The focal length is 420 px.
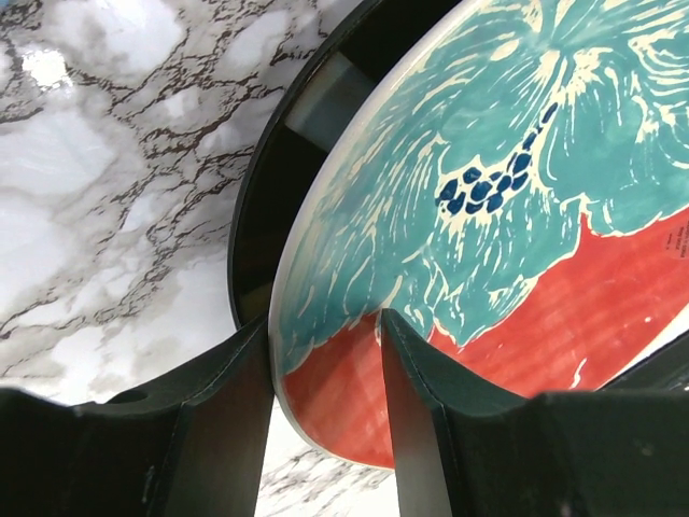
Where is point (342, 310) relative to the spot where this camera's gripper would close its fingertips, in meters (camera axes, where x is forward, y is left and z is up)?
(-0.001, -0.005, 0.002)

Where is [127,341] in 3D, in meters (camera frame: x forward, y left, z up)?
(0.167, 0.088, -0.031)

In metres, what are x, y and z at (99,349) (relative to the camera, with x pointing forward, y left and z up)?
(0.165, 0.098, -0.034)

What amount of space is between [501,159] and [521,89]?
2.4 cm

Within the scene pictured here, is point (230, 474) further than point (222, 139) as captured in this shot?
No

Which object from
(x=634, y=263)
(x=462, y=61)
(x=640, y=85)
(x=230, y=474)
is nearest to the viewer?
(x=230, y=474)

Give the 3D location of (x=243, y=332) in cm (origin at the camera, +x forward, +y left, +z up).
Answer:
(11.6, 2.9, -1.9)

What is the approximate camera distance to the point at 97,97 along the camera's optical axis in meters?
0.117

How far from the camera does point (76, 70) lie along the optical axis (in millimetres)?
112

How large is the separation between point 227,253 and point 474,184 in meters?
0.093

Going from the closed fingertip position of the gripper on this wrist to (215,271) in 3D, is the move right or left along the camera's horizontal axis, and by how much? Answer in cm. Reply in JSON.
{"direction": "left", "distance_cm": 4.4}

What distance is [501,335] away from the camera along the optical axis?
0.200 metres

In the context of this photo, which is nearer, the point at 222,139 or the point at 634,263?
the point at 222,139

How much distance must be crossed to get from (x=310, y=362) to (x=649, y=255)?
0.168 meters

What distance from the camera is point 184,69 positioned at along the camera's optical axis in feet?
0.391

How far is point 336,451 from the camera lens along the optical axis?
6.72 inches

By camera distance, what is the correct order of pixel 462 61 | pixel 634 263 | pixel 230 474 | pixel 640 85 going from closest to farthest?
pixel 230 474 → pixel 462 61 → pixel 640 85 → pixel 634 263

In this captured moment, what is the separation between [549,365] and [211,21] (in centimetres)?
21.0

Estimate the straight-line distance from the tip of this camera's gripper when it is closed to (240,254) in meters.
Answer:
0.039

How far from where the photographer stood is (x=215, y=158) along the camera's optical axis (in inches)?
5.37

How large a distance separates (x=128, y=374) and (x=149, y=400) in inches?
4.90

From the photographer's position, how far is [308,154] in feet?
0.464

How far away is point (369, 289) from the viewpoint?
15.2cm

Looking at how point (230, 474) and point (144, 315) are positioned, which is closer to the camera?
point (230, 474)

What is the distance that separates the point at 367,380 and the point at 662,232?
0.495ft

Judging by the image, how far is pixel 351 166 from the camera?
0.114 m

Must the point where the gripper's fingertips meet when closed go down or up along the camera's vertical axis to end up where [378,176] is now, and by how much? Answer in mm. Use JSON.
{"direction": "up", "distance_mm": 45}
